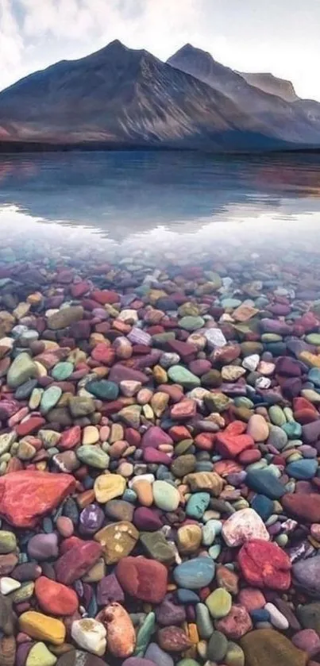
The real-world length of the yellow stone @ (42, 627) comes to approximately 0.3 feet.
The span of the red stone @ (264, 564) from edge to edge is 0.4 feet.
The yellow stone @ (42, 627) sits 4.1 feet from the camera.
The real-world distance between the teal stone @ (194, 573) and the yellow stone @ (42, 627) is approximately 0.9 feet.
